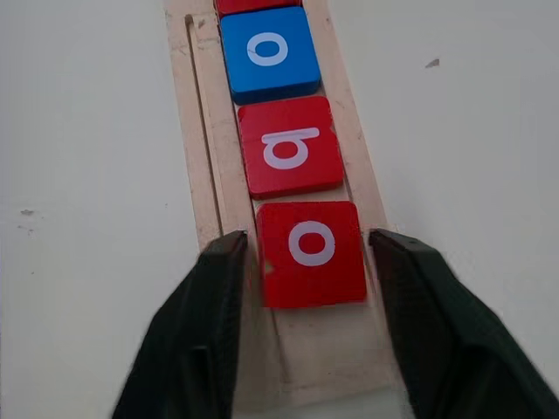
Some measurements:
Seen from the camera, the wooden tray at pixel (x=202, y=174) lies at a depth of 115 millimetres.
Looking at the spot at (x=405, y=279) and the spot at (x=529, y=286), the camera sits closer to the spot at (x=405, y=279).
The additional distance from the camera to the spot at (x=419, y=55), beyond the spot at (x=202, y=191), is 25 millimetres.
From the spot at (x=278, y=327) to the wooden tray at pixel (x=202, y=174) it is 55 millimetres.
